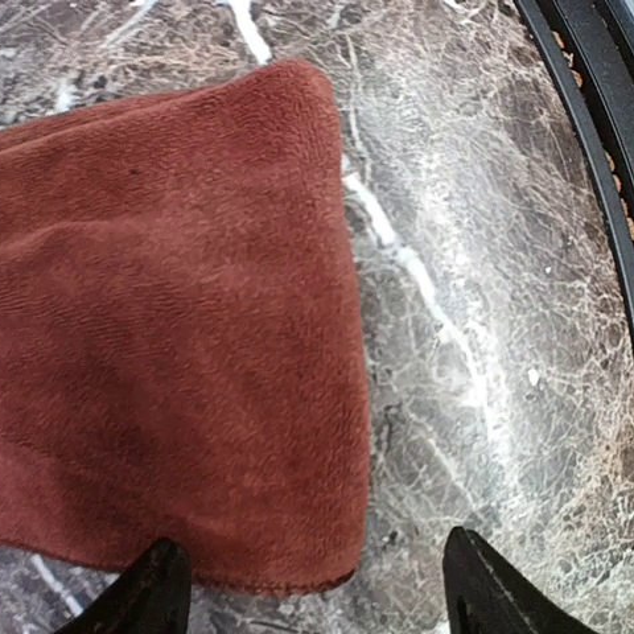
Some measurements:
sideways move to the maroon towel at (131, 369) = left 5.0 centimetres
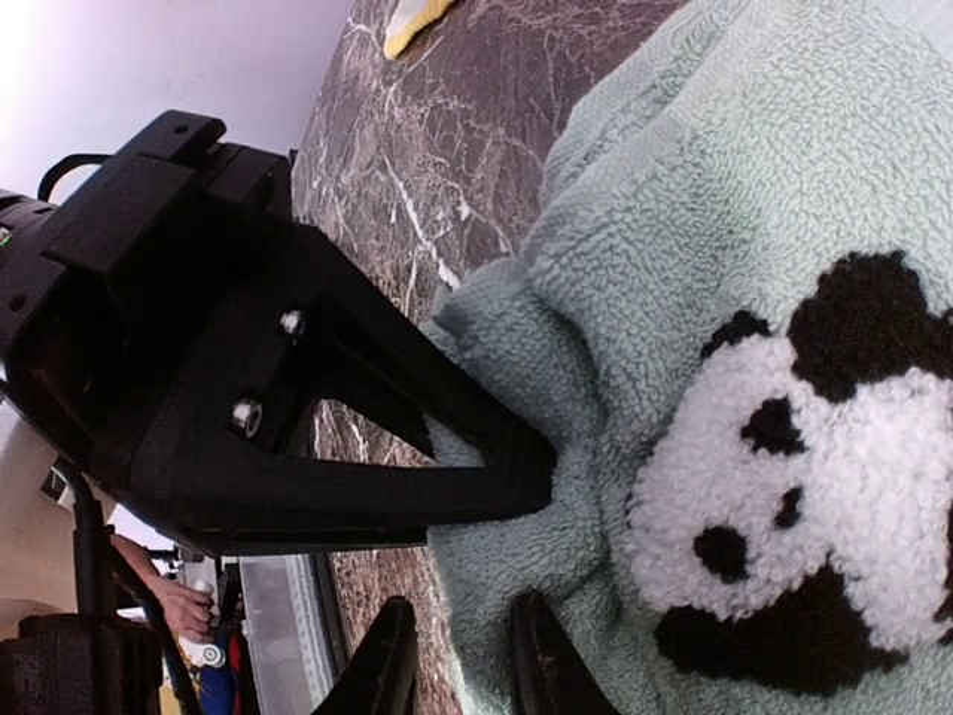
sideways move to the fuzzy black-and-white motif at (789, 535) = right 5.1 centimetres
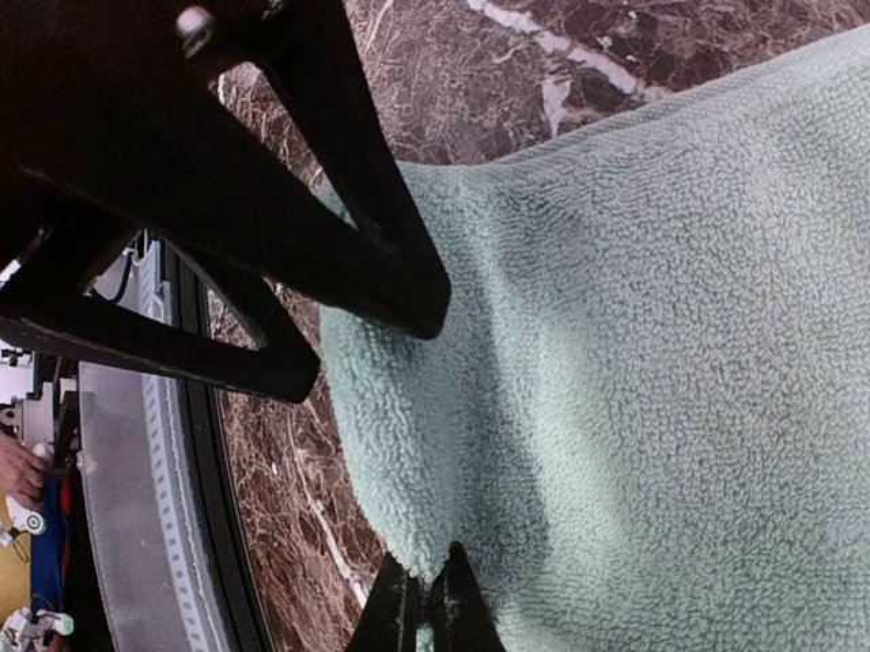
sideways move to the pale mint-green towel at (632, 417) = right 4.0 centimetres
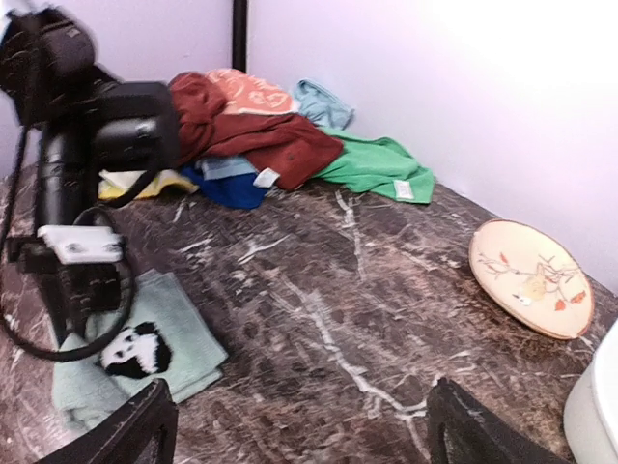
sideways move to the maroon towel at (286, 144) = left 2.2 centimetres
